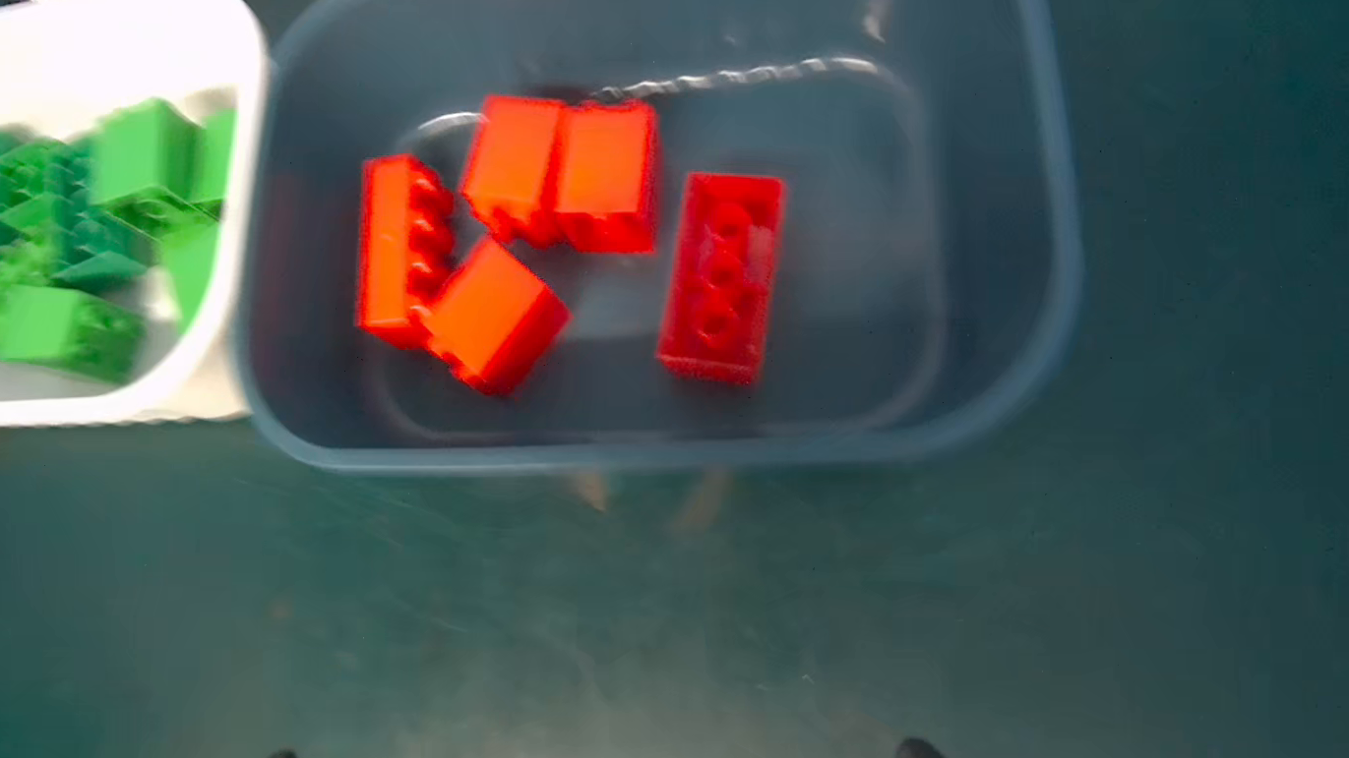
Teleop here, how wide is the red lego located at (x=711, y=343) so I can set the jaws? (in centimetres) 3.3
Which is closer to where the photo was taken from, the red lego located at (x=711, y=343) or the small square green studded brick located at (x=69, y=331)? red lego
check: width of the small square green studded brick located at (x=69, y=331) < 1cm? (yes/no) No.
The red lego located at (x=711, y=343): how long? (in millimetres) 66
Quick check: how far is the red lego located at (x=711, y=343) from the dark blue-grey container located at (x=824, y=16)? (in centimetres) 11.7
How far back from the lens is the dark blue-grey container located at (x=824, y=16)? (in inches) 9.1
